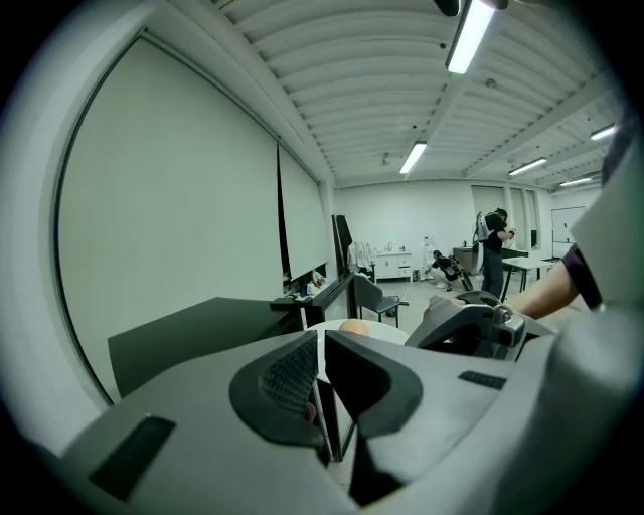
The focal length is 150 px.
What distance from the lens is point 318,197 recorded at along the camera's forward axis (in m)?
3.049

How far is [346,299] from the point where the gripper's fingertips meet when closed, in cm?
54.2

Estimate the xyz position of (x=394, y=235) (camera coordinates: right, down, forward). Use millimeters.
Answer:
(1982, -594, 3828)

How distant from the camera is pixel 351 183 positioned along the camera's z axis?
386.4 cm

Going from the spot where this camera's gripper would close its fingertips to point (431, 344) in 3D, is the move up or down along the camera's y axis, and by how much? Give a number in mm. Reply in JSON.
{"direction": "down", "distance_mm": 44}

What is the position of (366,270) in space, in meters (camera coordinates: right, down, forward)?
(0.937, 0.250, 3.039)

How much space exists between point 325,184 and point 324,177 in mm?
179

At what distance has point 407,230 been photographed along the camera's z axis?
12.276ft

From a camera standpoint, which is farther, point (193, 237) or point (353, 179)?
point (353, 179)

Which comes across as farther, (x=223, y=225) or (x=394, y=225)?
(x=394, y=225)

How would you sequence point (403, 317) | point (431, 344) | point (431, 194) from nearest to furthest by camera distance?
point (431, 344)
point (403, 317)
point (431, 194)

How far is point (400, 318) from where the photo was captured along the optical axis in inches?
79.38

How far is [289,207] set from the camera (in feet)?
6.051

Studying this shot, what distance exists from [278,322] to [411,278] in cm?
410.2

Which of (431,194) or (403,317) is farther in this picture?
(431,194)

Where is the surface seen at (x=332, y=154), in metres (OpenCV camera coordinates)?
(0.227, -2.055, 2.668)

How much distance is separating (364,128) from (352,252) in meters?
2.286

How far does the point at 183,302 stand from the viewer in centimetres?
62.3

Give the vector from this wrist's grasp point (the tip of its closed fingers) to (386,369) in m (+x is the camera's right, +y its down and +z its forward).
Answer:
(0.024, 0.001, -0.049)

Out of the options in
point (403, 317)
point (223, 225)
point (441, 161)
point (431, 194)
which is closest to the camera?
point (223, 225)

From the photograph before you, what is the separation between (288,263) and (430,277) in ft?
12.123

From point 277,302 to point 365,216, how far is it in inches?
158.78

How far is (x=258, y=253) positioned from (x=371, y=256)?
2347 mm

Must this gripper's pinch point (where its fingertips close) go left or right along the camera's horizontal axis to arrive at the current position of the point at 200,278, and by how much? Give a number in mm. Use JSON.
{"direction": "left", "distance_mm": 703}

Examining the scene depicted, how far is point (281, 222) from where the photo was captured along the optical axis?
1.732 meters

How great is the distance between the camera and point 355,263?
3098mm

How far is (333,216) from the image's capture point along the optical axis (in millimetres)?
3428
